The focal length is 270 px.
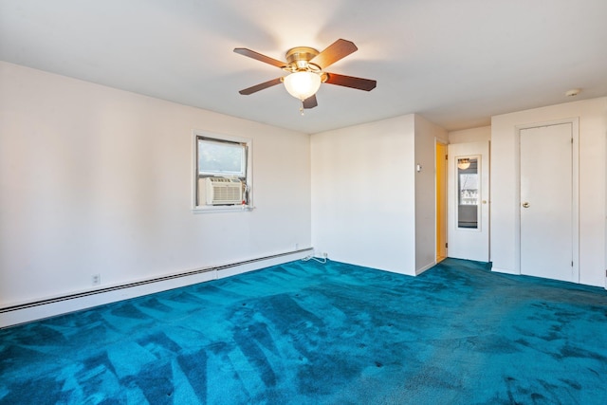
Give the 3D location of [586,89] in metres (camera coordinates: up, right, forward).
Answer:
(1.35, 3.39, 3.28)

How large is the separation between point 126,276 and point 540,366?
408 centimetres

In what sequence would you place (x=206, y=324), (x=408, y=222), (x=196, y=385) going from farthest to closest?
(x=408, y=222) → (x=206, y=324) → (x=196, y=385)

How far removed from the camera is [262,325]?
2.63 metres

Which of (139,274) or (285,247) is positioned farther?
(285,247)

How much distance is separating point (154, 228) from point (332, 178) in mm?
3158

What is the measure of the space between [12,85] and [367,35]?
3337mm

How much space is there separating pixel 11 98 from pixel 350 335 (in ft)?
12.8

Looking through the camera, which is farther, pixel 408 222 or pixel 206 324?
pixel 408 222

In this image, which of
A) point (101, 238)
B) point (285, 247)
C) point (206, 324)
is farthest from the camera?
point (285, 247)

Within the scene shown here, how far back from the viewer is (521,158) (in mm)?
4203

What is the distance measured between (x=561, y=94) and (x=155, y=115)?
517cm

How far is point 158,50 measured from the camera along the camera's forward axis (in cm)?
238

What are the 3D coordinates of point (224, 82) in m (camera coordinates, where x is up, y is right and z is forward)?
(1.33, -0.87, 3.02)

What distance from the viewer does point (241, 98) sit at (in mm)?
3520

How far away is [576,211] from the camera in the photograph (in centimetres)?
379

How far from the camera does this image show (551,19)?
1955 millimetres

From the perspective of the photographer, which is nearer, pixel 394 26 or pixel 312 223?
pixel 394 26

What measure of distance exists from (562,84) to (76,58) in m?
5.08

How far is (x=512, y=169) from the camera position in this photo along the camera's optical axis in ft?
13.9

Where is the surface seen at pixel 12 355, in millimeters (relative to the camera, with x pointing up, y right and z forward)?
(-1205, -2294, 2162)

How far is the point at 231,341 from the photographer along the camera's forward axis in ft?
7.67

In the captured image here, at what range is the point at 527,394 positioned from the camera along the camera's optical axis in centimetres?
171
